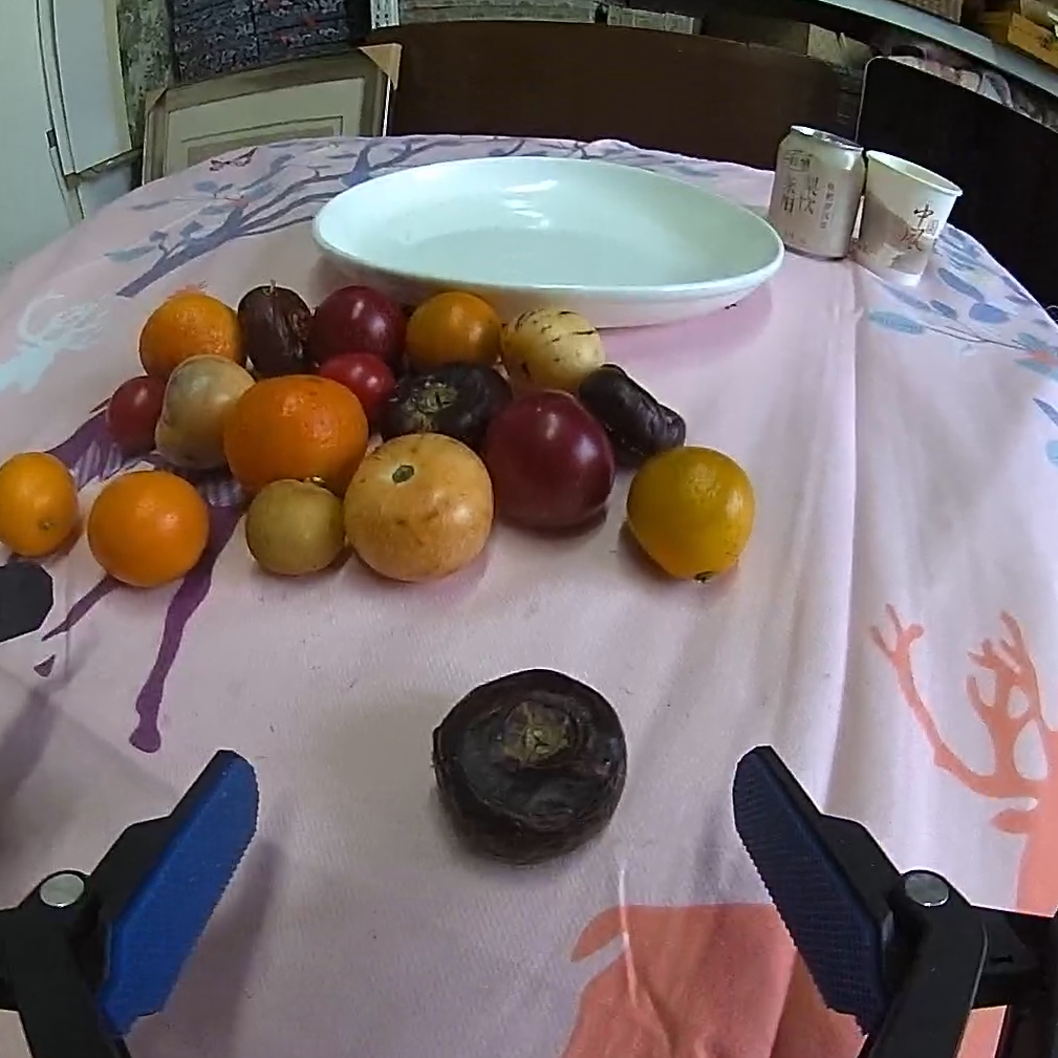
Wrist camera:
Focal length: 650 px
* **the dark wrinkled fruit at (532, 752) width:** 4 cm
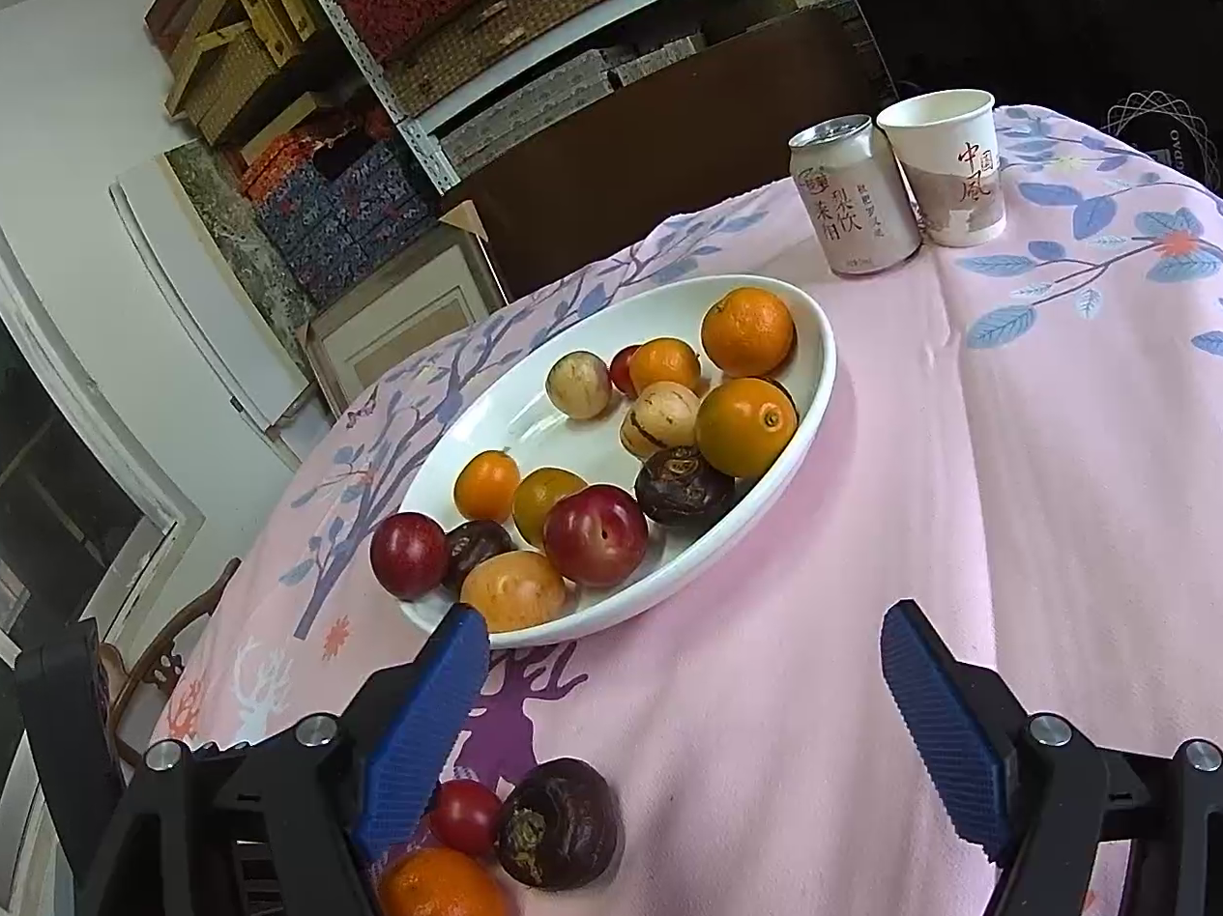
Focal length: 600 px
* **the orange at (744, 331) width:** 4 cm
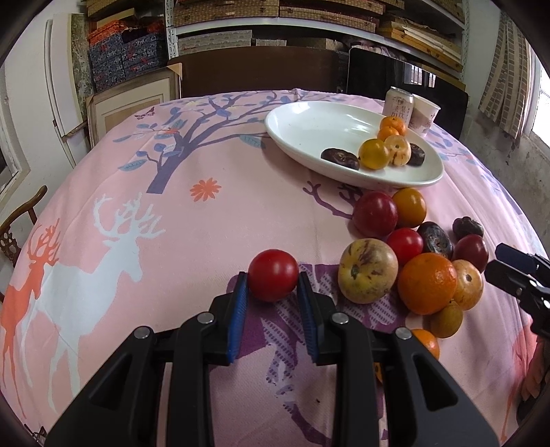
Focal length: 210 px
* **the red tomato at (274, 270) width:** 3 cm
